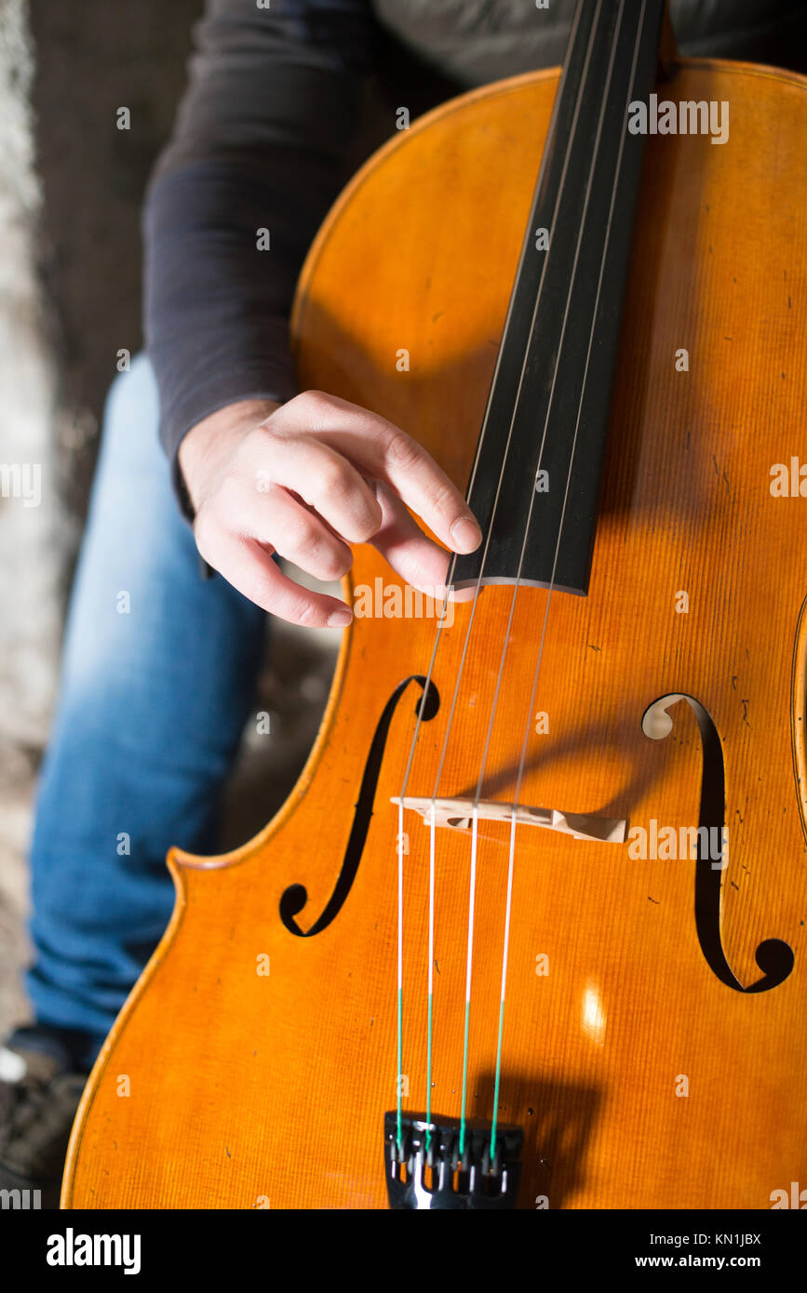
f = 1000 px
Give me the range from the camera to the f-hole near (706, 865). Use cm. 39.8 cm from the camera.
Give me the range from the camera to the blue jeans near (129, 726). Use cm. 65.2 cm from the camera.
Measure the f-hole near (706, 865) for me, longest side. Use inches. About 4.8 in.
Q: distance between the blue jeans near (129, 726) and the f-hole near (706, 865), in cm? Just about 39.5 cm.
